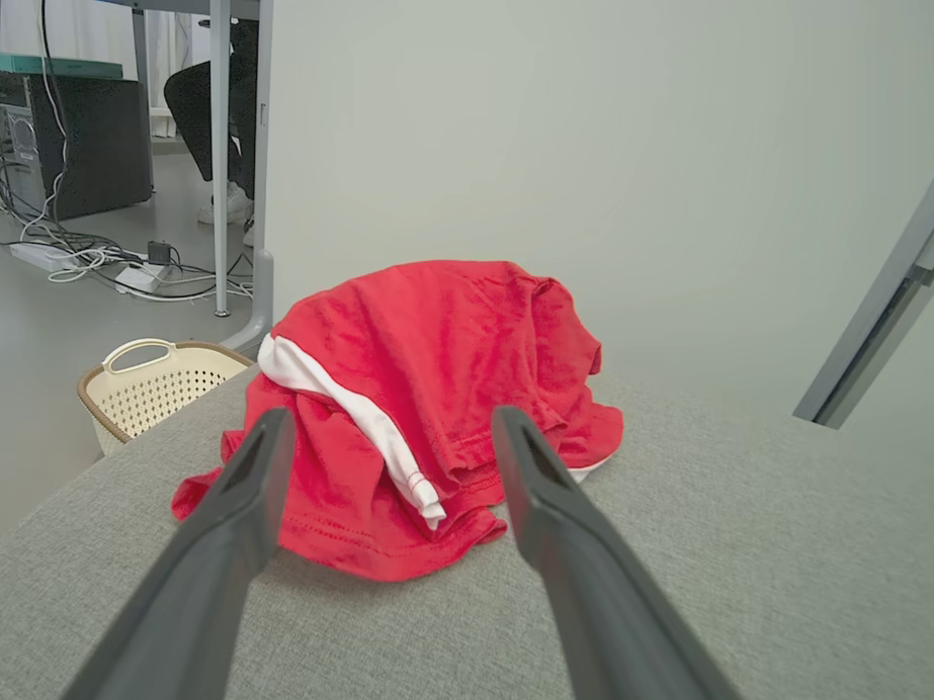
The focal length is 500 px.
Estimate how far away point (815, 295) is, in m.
0.657
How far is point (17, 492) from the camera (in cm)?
77.0
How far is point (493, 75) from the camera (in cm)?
70.5
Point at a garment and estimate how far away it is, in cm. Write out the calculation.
Position in the image: (425, 333)
Edge pixels: (333, 287), (504, 532)
Size in the image = sqrt((504 - 333)^2 + (532 - 287)^2) = 299 px
True size: about 17.2 cm
Distance = focal length * true size / size in the image = 500 * 17.2 / 299 = 28.8 cm
